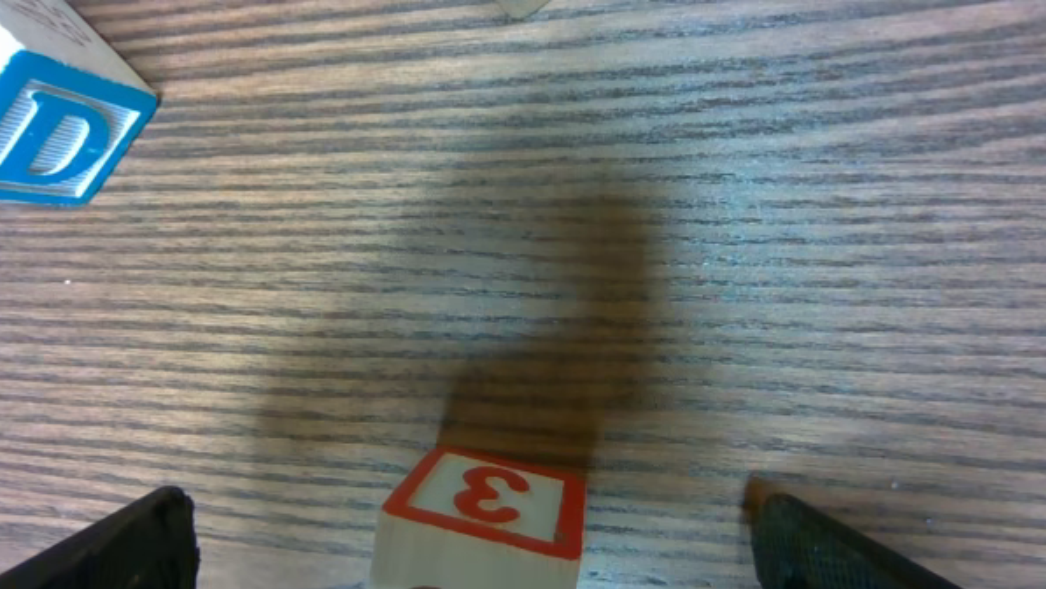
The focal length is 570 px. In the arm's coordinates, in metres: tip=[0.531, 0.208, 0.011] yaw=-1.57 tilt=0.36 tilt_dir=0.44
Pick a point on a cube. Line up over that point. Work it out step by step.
Cube: pixel (42, 102)
Going straight down, the gripper lands at: (486, 521)
Offset right in the picture: about -0.075 m
Offset up in the picture: about 0.070 m
Picture right, in the arm's axes = (cos(yaw), sin(yaw)) = (cos(-1.57), sin(-1.57)) = (0.001, -1.000)
Picture up, in the arm's axes = (-sin(yaw), cos(yaw)) = (1.000, 0.001)
Move = offset right * picture right + offset up * picture up = -0.075 * (0.001, -1.000) + 0.070 * (1.000, 0.001) = (0.070, 0.075) m
Target = tip + move = (0.531, 0.208) + (0.070, 0.075) = (0.601, 0.283) m
Length of the move = sqrt(0.070^2 + 0.075^2) = 0.103 m
Lined up before the move (within 0.02 m)? 0.103 >= 0.02, so no
